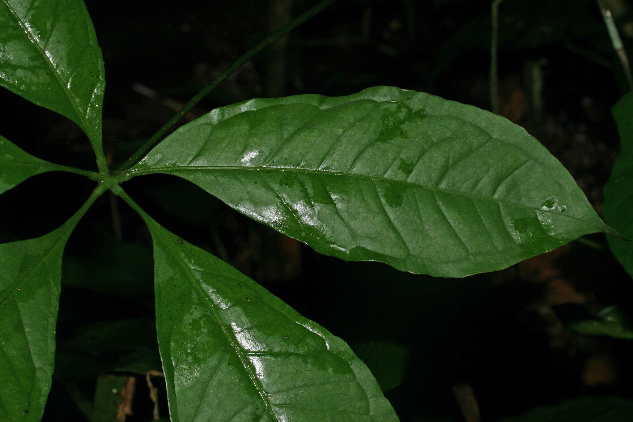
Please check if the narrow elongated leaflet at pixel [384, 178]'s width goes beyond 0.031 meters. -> yes
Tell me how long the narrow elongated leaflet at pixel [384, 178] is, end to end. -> The maximum extent of the narrow elongated leaflet at pixel [384, 178] is roughly 12.0 centimeters.
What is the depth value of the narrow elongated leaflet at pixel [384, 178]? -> The narrow elongated leaflet at pixel [384, 178] lies at roughly 15.3 centimeters from the camera.
